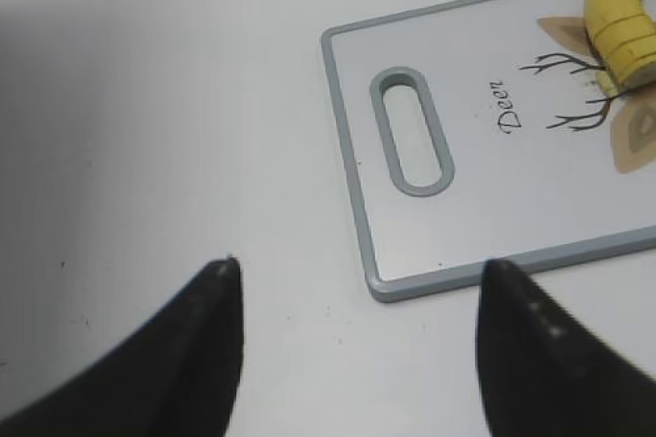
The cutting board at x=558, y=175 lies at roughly 388 mm from the camera.
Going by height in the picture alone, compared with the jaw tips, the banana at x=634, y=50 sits higher.
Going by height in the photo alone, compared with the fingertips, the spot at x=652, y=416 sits lower.
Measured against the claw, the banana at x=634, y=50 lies right.
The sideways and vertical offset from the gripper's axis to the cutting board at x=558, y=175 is 122 mm to the right and 85 mm down.
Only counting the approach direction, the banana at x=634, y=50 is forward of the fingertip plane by 297 mm.
